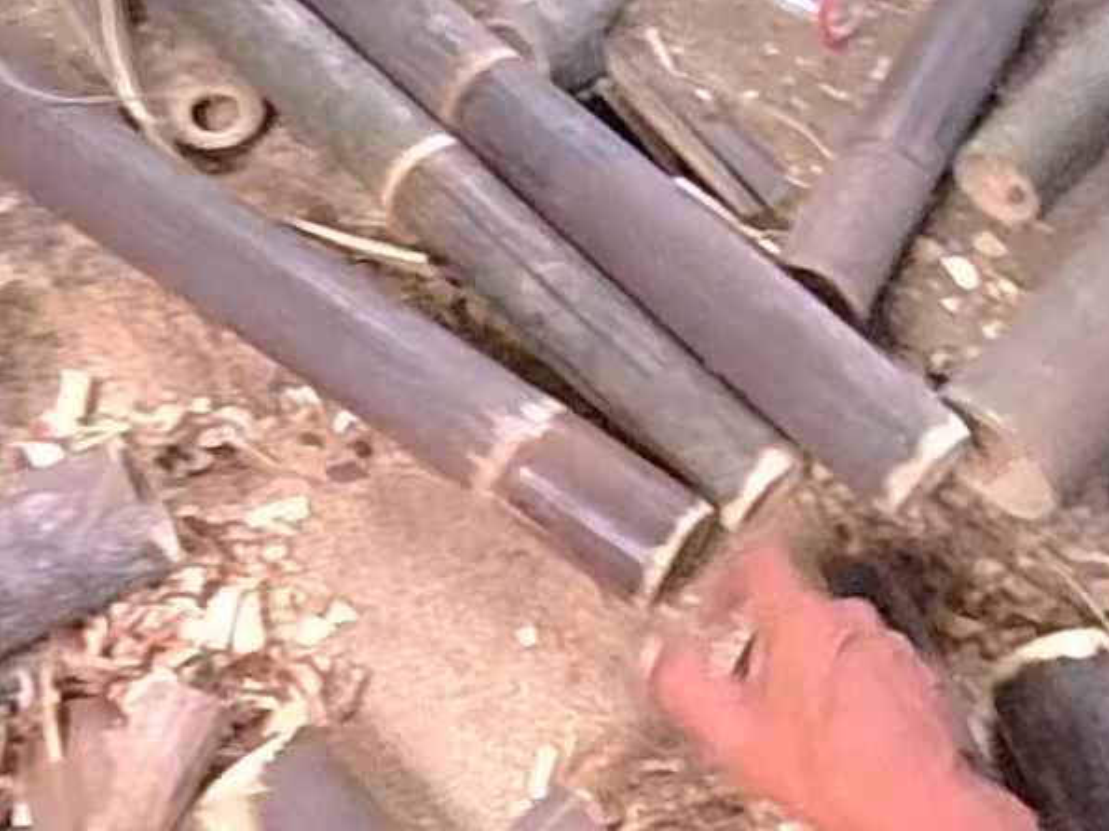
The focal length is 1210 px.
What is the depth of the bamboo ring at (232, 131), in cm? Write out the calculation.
Opposite edges: (168, 120), (269, 115)
True size ≈ 6.5 cm
Size in pixels = √((269 − 168)² + (120 − 115)²) = 101 px
Depth = focal length × true size / size in pixels = 1210 × 6.5 / 101 = 77.9 cm
